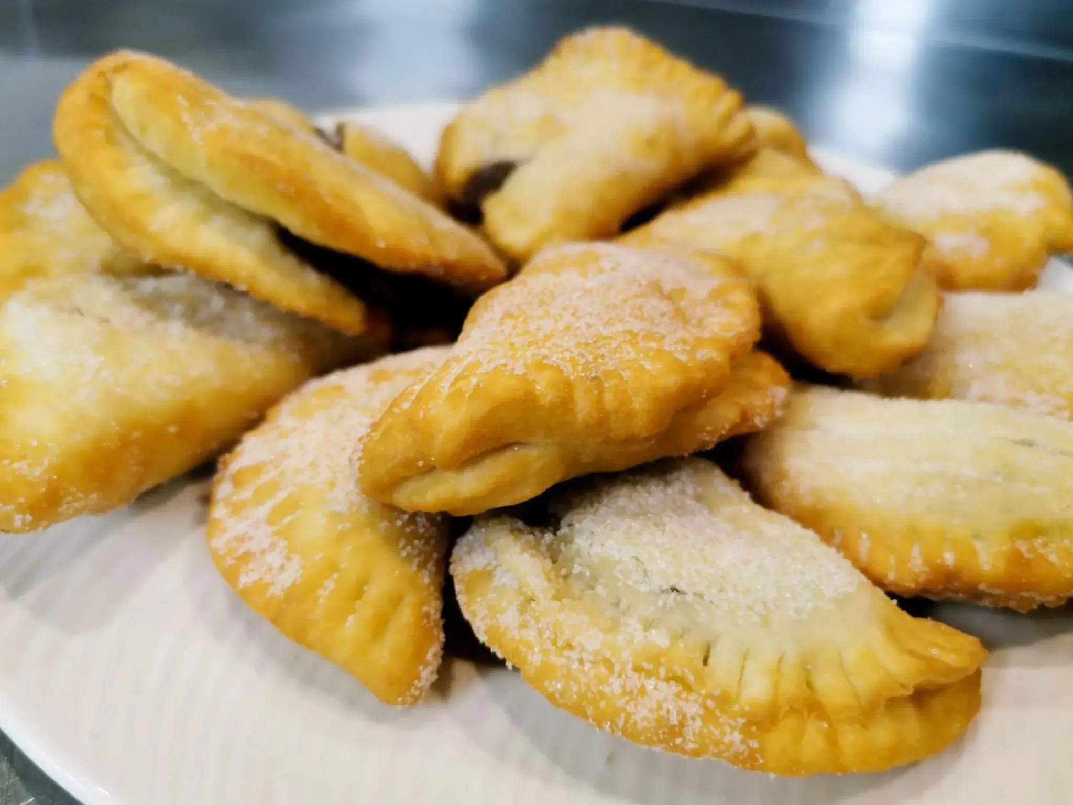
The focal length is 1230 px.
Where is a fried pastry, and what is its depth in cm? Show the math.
Location: (712, 626)
Edges: (455, 548), (974, 711)
Span in pixels = √((974 - 455)² + (711 - 548)²) = 544 px
True span ≈ 9.5 cm
Distance = focal length × true span / span in pixels = 1230 × 9.5 / 544 = 21.5 cm
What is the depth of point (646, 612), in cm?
21.8
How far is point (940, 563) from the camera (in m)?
0.227
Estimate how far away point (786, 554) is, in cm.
22.4
